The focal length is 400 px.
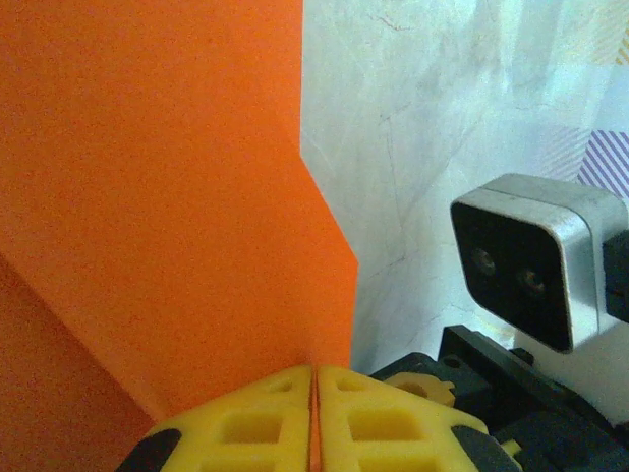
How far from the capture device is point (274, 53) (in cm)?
7.5

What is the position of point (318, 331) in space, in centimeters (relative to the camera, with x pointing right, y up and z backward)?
(0.1, -2.5, -10.6)

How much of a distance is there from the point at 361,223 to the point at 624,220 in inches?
2.58

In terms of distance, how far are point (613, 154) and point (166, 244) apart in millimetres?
660

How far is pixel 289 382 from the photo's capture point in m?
0.081

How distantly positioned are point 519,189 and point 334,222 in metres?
0.057

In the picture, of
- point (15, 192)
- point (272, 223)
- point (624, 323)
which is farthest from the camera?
point (624, 323)

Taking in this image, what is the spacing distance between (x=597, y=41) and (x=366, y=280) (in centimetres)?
37.2

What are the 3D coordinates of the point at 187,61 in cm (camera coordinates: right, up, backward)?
(-2.0, 2.7, -6.2)

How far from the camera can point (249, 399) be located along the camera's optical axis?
0.240 ft

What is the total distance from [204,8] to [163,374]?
0.063 metres

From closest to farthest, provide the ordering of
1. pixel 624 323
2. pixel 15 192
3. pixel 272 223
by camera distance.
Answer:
pixel 15 192, pixel 272 223, pixel 624 323

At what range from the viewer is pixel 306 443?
60mm

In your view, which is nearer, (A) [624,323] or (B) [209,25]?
(B) [209,25]

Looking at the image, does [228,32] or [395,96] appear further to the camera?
[395,96]

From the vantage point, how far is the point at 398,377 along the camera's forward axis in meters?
0.139

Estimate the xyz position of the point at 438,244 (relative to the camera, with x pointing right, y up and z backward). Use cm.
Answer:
(5.5, -0.4, -18.0)

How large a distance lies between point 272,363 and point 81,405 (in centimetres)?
4.2

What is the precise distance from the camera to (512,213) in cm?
10.5

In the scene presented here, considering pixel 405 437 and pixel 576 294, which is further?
pixel 576 294

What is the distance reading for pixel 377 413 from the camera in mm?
71

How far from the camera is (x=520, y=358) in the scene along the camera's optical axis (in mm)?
143

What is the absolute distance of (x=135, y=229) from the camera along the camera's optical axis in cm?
6.2
